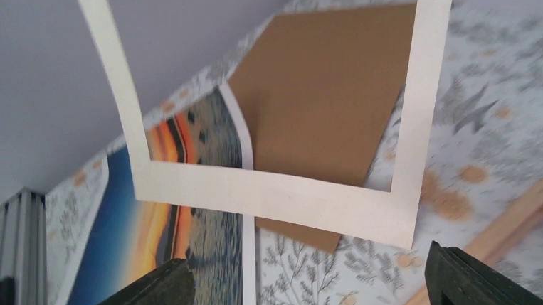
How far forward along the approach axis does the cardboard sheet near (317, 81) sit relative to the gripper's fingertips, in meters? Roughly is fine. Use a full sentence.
In the gripper's forward direction, the gap from the tips to the cardboard sheet near (317, 81) measures 0.38m.
